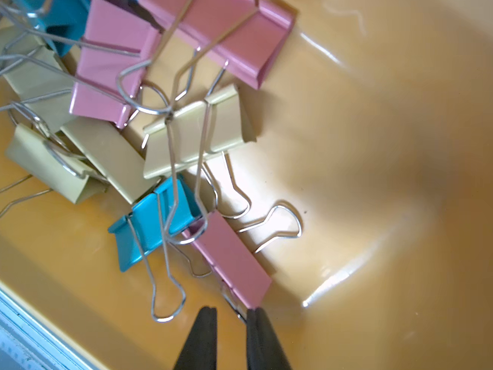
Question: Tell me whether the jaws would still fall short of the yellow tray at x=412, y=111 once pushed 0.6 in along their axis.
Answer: yes

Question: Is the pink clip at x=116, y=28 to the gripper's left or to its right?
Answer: left

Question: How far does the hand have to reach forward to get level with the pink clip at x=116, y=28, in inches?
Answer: 2.4 in

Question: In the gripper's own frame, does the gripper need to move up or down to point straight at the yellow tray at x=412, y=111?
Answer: up

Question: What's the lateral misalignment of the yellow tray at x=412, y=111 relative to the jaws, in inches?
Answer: 2.8 in to the right

